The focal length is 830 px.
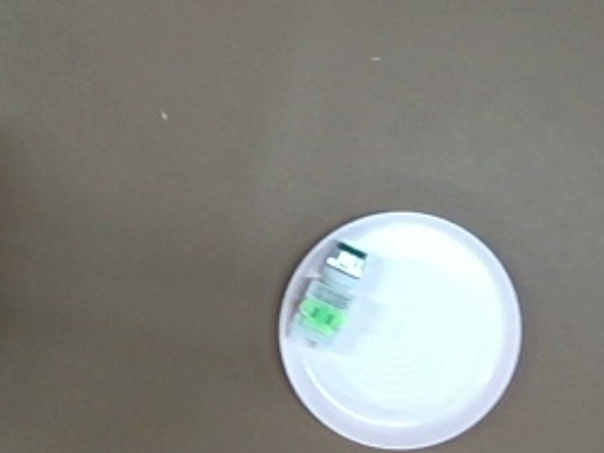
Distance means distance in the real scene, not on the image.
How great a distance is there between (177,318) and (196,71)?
0.192 meters

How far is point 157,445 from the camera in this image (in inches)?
26.01

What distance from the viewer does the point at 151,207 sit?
0.658 meters

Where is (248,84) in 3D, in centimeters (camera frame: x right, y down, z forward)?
(-4.0, -10.8, 65.3)

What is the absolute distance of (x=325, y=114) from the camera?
651mm

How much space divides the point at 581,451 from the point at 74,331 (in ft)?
1.364

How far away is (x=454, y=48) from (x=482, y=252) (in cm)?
15.9

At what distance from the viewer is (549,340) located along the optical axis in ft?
2.119

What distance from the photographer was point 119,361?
661 millimetres

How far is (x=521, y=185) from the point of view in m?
0.645

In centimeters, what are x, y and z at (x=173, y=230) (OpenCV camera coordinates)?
(-9.9, 0.4, 65.8)

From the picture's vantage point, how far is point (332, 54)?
650 millimetres

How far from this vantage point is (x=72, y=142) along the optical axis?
660 mm

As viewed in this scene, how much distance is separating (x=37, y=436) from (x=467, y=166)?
401 millimetres

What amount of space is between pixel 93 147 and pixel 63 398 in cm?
19.9

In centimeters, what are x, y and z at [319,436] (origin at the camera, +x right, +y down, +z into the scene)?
(1.4, 16.9, 65.5)

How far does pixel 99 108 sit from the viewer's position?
65.9 centimetres

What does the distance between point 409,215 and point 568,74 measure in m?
0.166
